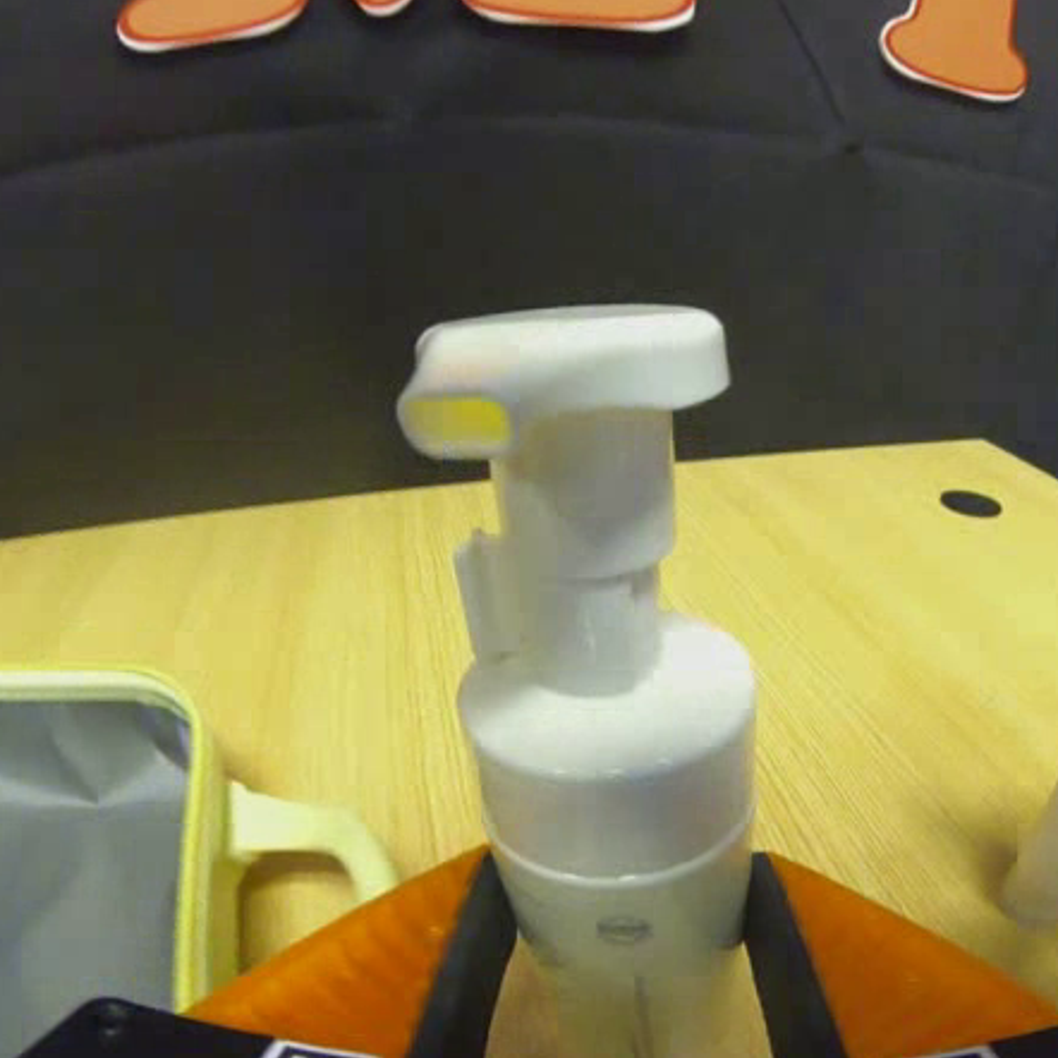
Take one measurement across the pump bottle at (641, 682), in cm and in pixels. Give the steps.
True span ≈ 4.4 cm
Edge pixels: (458, 700), (754, 671)
Apparent span = √((754 - 458)² + (700 - 671)²) = 297 px
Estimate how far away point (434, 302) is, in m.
0.515
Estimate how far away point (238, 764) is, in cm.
33.1
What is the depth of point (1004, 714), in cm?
36.9
